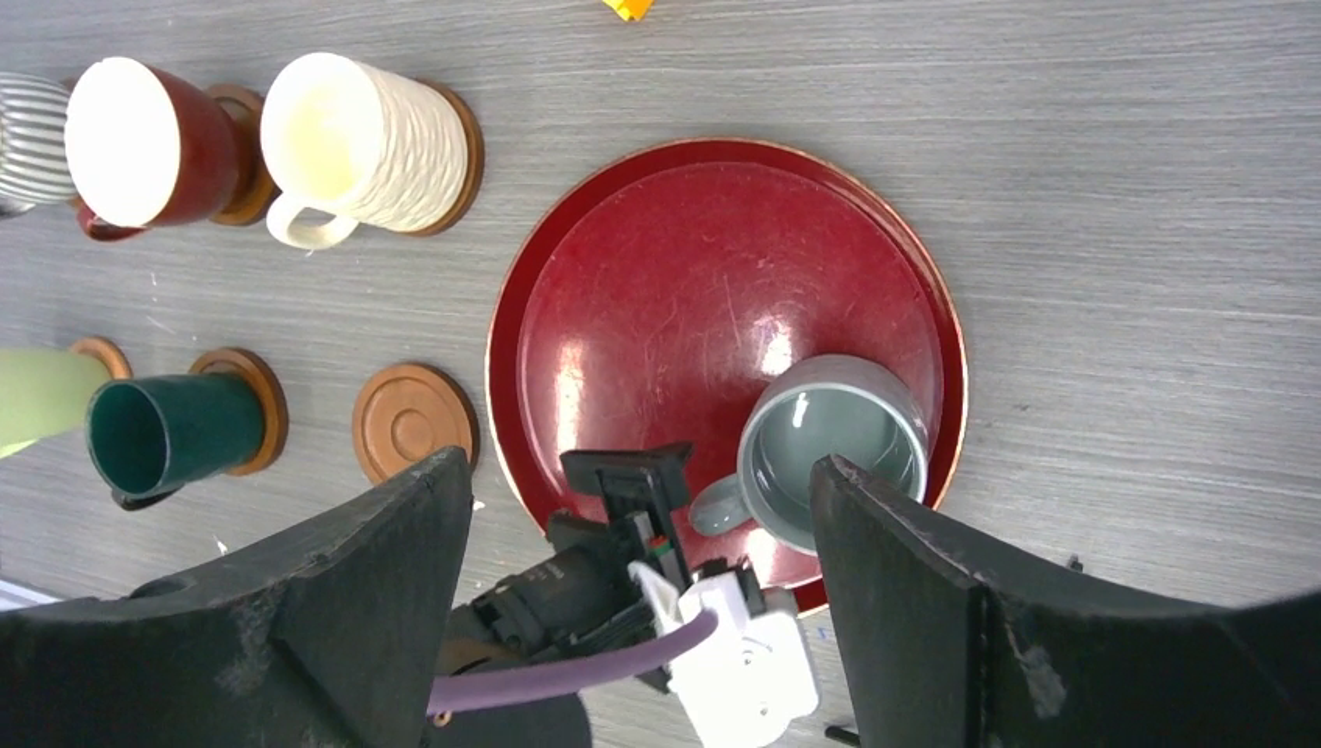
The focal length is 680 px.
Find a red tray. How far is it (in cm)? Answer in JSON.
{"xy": [717, 264], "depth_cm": 42.7}
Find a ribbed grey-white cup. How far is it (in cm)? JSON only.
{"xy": [35, 97], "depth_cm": 52.1}
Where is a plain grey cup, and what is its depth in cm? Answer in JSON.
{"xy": [837, 409], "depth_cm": 39.8}
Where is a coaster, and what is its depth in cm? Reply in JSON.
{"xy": [415, 416], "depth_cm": 50.9}
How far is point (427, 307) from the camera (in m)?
0.502
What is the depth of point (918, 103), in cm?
38.1
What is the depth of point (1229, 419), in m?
0.351
